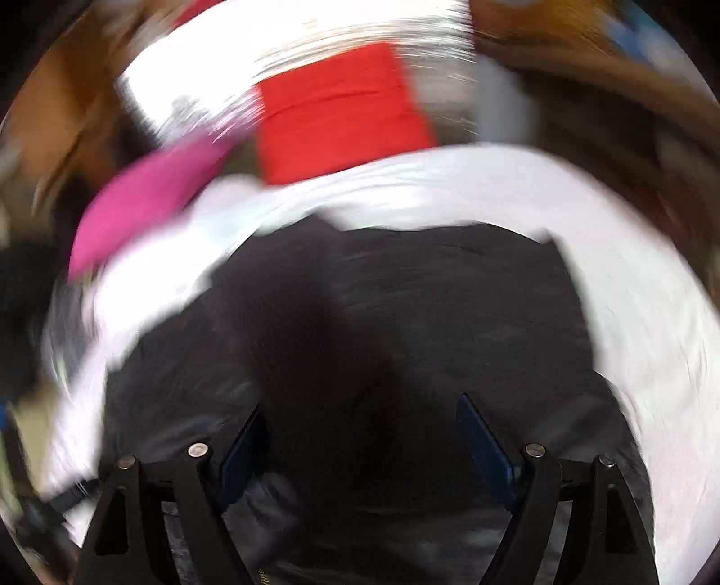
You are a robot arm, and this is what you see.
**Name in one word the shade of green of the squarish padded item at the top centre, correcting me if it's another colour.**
Red

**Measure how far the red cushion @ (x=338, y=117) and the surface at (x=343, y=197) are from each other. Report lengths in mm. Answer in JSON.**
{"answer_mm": 285}

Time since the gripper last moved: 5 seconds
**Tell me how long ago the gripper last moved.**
5 seconds ago

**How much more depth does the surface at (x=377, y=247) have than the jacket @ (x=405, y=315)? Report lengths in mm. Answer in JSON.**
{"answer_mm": 79}

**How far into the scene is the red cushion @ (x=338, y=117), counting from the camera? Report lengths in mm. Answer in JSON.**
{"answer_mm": 514}

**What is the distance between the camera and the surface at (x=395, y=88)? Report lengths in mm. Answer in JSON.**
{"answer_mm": 507}

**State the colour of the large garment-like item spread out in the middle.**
The large item in the middle is black.

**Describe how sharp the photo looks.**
Blurry, with visible motion blur

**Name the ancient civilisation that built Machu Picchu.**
Machu Picchu was built by the Inca civilisation.

